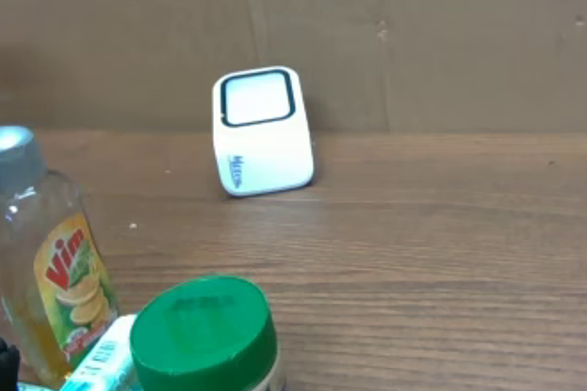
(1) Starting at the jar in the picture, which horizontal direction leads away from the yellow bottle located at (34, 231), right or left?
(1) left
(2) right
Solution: (2) right
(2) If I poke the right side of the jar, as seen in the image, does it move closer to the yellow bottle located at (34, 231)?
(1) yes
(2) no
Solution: (1) yes
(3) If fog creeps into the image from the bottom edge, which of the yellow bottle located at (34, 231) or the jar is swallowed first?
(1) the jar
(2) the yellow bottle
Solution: (1) the jar
